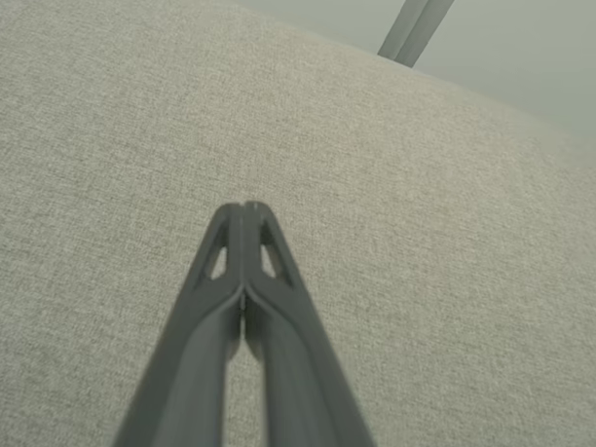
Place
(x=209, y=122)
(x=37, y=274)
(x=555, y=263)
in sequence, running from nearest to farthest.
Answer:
(x=37, y=274)
(x=209, y=122)
(x=555, y=263)

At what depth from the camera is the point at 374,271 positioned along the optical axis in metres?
0.24

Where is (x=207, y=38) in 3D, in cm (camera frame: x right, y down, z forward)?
(-6.5, -13.6, 33.4)

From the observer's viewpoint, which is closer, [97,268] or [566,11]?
[97,268]

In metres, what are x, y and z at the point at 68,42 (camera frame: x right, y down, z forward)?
(-0.139, -0.111, 0.266)

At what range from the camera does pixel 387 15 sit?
727mm

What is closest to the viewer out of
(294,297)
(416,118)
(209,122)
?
(294,297)

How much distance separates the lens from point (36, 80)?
0.762 feet

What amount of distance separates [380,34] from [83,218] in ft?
2.19

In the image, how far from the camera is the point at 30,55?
24.5 centimetres

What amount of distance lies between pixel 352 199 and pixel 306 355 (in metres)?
0.20

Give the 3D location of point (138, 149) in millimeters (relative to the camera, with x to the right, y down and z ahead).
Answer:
(-79, -37, 227)

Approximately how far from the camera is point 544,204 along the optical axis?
0.34 metres

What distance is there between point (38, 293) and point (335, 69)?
0.29 meters

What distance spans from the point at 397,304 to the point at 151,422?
0.599ft

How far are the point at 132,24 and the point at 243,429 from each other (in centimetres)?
27.0

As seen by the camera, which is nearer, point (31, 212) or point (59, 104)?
point (31, 212)

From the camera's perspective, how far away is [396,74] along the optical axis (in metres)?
0.43

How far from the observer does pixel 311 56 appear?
383mm

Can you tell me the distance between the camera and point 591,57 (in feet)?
2.55

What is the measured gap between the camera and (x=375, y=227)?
0.26 m

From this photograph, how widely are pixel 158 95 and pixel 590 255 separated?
280 mm

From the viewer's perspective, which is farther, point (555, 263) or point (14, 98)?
point (555, 263)
